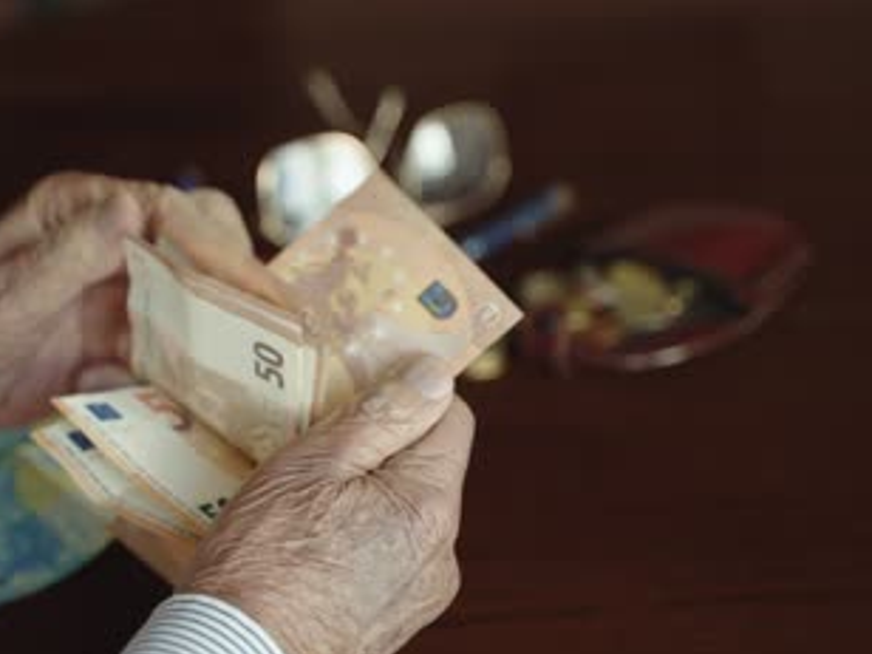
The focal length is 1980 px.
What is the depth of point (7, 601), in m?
0.80
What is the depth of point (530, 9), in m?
1.16
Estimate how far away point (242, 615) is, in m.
0.70
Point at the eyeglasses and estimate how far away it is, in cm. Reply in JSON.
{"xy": [423, 165], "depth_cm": 103.2}
